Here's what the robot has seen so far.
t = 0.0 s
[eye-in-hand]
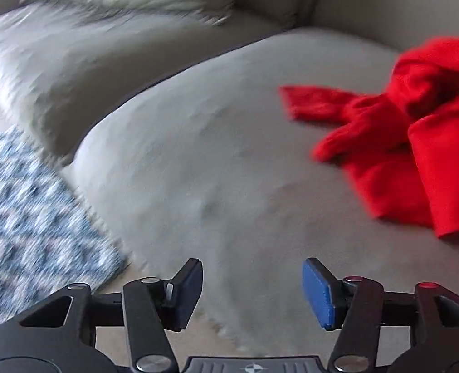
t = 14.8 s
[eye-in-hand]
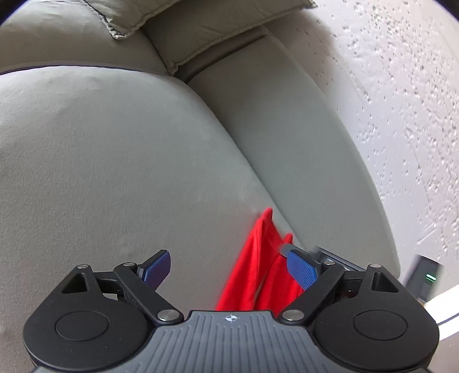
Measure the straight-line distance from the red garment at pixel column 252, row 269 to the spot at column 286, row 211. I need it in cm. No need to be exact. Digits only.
26
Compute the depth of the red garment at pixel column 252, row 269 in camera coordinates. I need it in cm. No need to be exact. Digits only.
30
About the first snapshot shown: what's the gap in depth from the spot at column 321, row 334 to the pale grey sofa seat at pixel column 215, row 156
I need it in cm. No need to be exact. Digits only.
10
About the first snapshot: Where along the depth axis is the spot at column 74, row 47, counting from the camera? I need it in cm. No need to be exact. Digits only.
54
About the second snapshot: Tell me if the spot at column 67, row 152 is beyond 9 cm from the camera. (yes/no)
yes
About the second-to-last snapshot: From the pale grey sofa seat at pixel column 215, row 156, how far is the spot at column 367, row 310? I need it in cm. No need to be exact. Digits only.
26
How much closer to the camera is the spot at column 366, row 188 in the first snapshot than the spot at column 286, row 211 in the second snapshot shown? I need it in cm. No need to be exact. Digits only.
24
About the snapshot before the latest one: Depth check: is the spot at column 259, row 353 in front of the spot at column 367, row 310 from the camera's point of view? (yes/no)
no
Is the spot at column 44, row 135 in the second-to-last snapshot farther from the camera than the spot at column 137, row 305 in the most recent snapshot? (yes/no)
yes
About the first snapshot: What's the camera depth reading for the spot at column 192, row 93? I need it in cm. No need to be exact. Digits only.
42
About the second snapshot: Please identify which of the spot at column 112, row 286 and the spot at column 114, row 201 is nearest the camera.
spot at column 112, row 286
